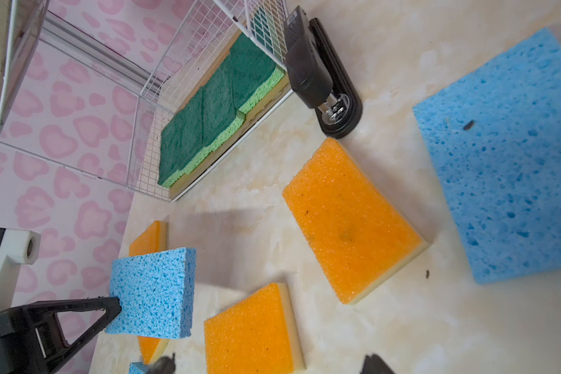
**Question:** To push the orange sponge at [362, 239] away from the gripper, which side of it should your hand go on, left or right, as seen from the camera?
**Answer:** Left

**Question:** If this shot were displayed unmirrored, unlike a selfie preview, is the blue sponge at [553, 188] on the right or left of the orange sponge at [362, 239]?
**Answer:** Right

